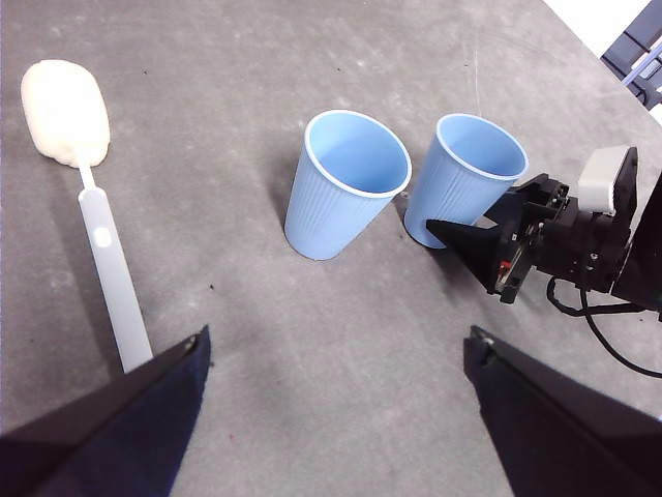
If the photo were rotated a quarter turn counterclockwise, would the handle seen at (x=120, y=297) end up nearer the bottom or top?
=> bottom
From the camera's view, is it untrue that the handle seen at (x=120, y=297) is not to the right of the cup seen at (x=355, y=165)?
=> no
